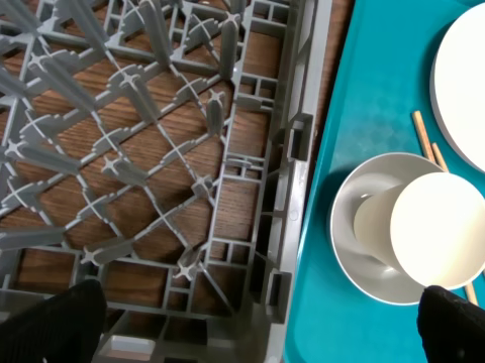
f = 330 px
Query: Is the cup located at the right of the gripper, in this picture?
[A] Yes [B] No
Result: [A]
Query: For a student exercise: find the displacement, in the gripper frame, from the fingertips to the teal tray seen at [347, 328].
[A] 7.5 centimeters right, then 17.3 centimeters down, then 13.4 centimeters forward [B] 7.5 centimeters left, then 17.3 centimeters up, then 13.4 centimeters forward [C] 7.5 centimeters left, then 17.3 centimeters down, then 13.4 centimeters forward [D] 7.5 centimeters right, then 17.3 centimeters up, then 13.4 centimeters forward
Result: [A]
Query: What's the camera depth reading for the cup?
[A] 215.7 centimeters [B] 21.6 centimeters [C] 100.2 centimeters [D] 46.6 centimeters
Result: [B]
